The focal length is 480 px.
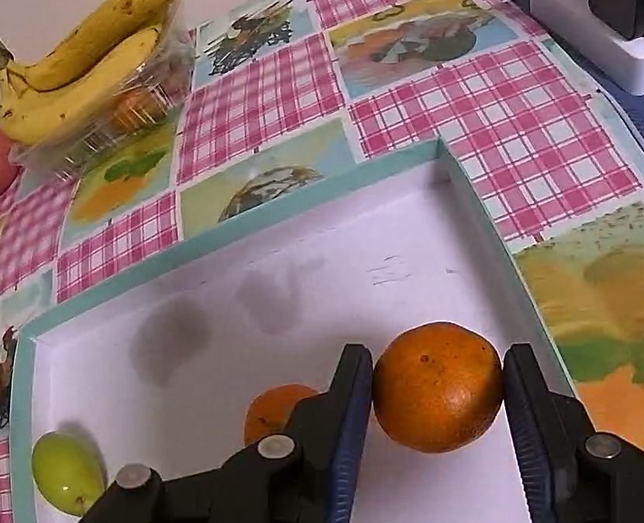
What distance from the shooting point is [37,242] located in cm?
35.9

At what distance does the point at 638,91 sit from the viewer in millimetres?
210

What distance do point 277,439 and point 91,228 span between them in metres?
0.301

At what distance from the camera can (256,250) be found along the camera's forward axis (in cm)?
25.0

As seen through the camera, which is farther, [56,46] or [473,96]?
[56,46]

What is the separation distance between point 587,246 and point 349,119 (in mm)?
154

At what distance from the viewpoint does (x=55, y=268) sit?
329mm

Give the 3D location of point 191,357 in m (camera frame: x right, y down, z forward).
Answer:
(-0.070, 0.050, 0.240)

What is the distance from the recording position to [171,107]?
1.214 ft

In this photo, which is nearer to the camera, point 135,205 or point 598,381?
point 598,381

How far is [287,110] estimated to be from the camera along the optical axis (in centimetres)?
29.7

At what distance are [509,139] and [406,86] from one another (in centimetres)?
7.5

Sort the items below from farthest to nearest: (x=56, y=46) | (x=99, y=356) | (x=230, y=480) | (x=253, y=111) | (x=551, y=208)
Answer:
(x=56, y=46) → (x=253, y=111) → (x=99, y=356) → (x=551, y=208) → (x=230, y=480)

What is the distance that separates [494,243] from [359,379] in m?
0.104

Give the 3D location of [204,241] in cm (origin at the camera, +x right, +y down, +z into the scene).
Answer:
(-6.2, -1.0, 24.4)

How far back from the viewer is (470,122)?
238mm

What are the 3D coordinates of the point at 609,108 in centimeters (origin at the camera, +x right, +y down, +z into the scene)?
(14.9, -8.2, 20.8)

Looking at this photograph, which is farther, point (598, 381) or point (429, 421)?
point (598, 381)

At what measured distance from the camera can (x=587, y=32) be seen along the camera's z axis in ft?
0.736

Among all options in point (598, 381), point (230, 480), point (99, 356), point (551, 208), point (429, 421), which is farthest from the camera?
point (99, 356)

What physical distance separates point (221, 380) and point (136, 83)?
0.796 ft

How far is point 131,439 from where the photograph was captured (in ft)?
0.758

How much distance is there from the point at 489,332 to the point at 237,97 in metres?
0.252
